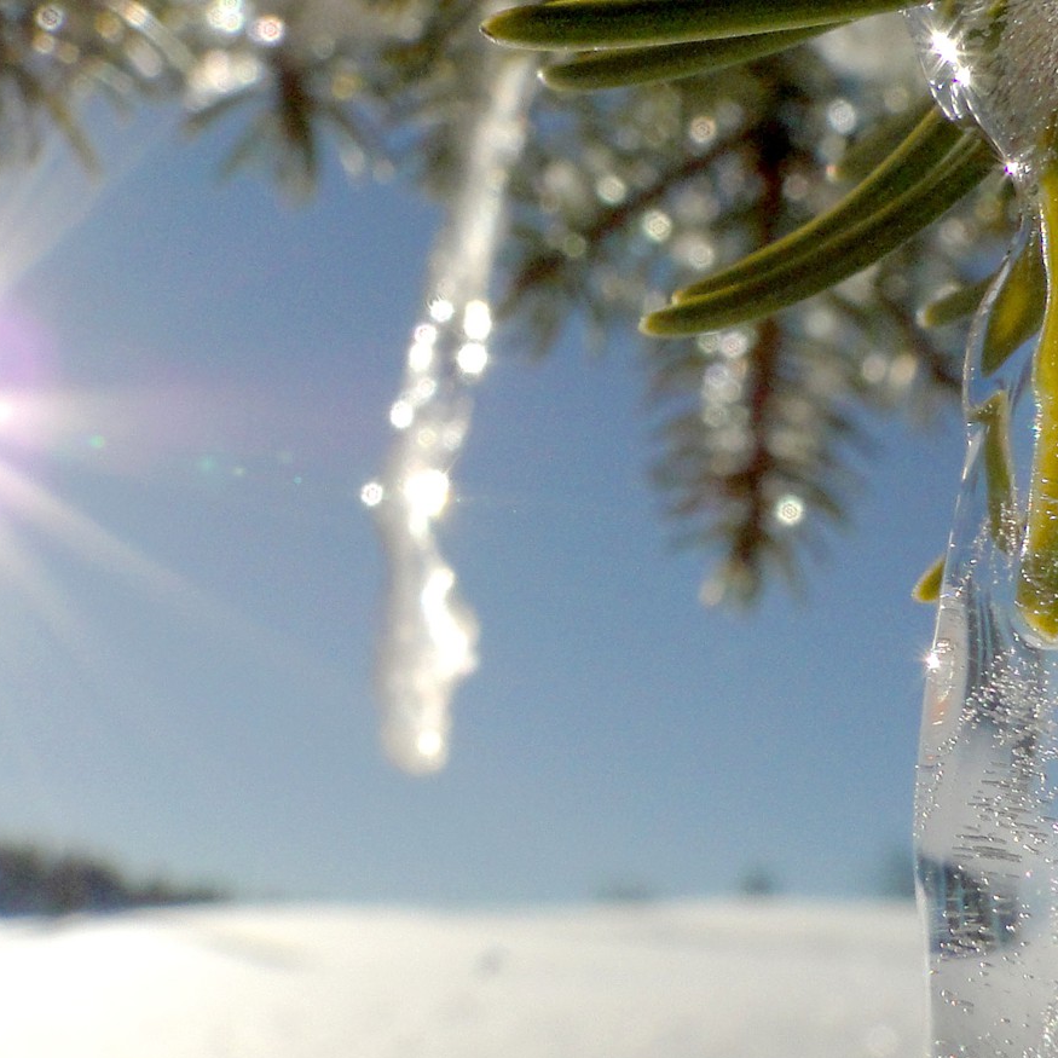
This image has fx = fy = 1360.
Find the distance between the thin icicle near (439, 438) and the camera. Measure in mm. Return JSON.
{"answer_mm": 118}

what depth is the spot at (571, 19) at
Measure in mm. Return JSON.
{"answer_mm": 52}

Camera distance of the spot at (698, 5), in mm? Return JSON.
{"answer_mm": 52}

